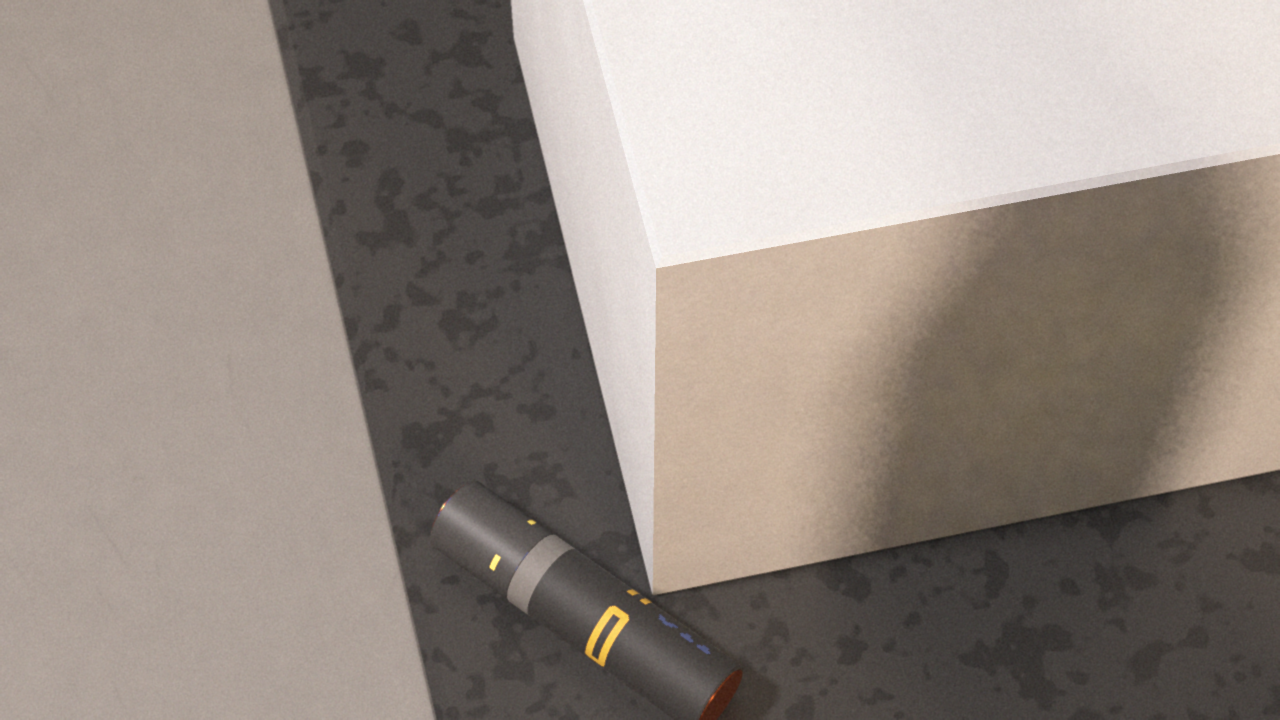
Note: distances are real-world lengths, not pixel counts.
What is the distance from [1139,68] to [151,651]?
86.8cm

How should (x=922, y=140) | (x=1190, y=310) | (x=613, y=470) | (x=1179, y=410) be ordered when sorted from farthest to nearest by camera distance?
(x=613, y=470), (x=1179, y=410), (x=1190, y=310), (x=922, y=140)

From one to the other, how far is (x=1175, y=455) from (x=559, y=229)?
0.094 meters

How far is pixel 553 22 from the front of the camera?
285 millimetres

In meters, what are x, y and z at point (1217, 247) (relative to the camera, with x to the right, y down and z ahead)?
(0.065, -0.013, 0.252)

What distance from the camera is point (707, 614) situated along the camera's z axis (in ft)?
0.968

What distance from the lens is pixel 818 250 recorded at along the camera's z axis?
0.235m

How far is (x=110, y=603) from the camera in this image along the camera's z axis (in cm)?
106.0

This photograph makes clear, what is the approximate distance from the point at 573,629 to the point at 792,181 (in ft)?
0.251

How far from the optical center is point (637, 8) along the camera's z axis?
0.248m

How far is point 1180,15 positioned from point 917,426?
0.058 m

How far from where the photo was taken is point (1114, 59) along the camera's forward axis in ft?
0.802

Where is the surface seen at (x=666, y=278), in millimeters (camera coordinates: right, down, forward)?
(3, -8, 233)

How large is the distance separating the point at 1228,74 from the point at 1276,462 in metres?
0.078

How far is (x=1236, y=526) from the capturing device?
11.89 inches

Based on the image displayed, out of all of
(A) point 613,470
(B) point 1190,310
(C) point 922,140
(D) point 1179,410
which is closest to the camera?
(C) point 922,140

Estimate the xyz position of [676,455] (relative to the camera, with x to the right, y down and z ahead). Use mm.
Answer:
(4, 11, 265)

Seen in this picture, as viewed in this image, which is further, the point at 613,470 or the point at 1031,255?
the point at 613,470

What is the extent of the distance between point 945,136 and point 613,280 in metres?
0.051

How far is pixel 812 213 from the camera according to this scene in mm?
233

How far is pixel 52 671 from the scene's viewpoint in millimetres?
1042

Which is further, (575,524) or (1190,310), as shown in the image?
(575,524)

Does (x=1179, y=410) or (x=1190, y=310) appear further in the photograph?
(x=1179, y=410)
